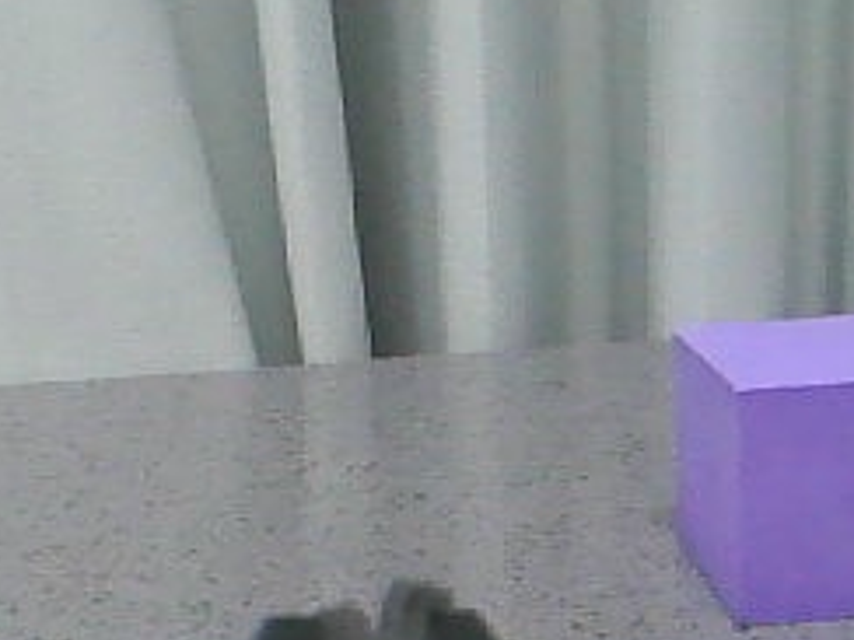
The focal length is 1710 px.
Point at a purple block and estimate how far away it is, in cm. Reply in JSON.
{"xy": [834, 438], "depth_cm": 40.4}
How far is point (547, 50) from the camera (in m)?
0.674
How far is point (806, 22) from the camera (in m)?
0.679
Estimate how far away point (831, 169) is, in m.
0.703
